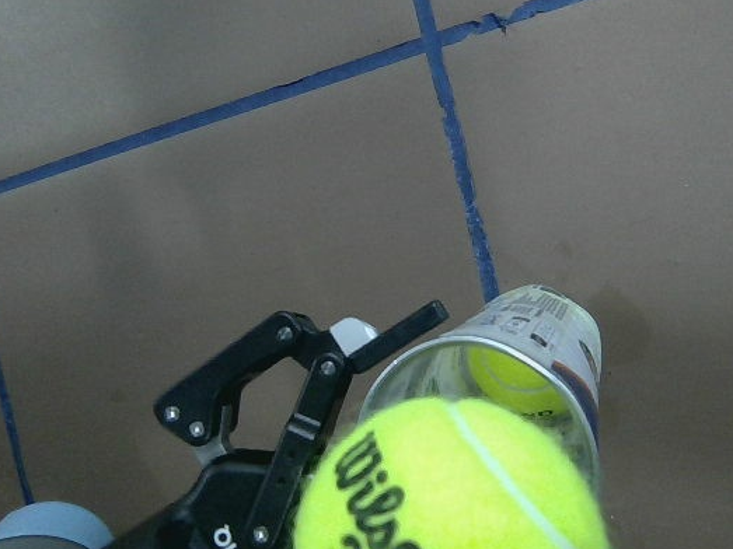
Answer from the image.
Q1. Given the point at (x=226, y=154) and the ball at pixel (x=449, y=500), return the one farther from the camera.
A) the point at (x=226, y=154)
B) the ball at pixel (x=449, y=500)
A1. A)

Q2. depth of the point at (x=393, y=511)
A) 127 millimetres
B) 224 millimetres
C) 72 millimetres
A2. A)

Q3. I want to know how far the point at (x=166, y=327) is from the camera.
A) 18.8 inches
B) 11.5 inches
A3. A)

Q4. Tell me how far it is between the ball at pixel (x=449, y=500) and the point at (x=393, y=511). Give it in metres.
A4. 0.011 metres

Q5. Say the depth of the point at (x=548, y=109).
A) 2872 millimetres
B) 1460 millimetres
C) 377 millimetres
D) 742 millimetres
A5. C)

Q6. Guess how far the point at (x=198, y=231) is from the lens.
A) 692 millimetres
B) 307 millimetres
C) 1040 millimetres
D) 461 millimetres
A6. D)

